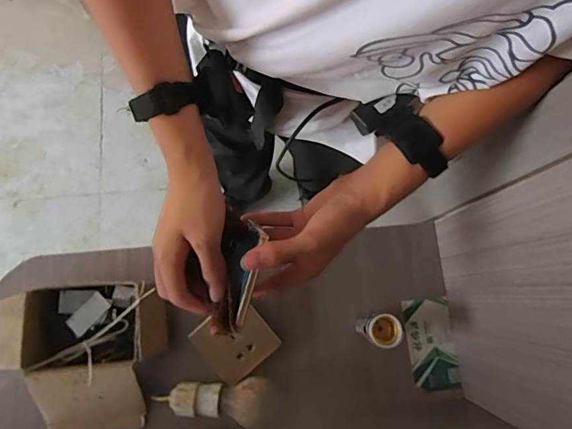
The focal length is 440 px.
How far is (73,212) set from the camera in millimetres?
1481

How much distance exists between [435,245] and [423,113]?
0.278 meters

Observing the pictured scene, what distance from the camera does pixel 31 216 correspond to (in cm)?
148.0

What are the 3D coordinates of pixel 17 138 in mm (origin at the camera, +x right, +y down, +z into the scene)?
(-933, -271, 1551)

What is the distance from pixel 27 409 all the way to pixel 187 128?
1.549 ft

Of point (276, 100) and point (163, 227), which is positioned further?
point (276, 100)

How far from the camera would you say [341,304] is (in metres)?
0.621

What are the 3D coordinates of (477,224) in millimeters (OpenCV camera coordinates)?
(221, 10, 494)

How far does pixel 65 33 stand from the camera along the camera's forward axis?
1623mm

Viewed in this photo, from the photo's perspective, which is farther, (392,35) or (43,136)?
(43,136)

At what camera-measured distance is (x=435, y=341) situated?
60.9 cm

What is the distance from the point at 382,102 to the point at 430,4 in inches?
6.24

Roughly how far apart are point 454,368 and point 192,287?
0.396 metres

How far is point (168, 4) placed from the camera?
0.378m

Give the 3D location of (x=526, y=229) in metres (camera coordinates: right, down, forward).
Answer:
(0.226, 0.013, 0.401)

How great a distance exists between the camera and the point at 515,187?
42.2cm

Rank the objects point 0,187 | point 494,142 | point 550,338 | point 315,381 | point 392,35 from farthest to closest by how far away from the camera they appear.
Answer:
point 0,187 → point 315,381 → point 494,142 → point 550,338 → point 392,35

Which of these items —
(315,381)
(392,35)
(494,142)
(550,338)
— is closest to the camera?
(392,35)

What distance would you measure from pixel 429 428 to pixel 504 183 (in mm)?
348

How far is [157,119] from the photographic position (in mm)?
379

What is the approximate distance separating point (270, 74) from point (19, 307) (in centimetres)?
42.0

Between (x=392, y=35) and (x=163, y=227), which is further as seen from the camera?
(x=163, y=227)

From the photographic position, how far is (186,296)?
1.354 ft
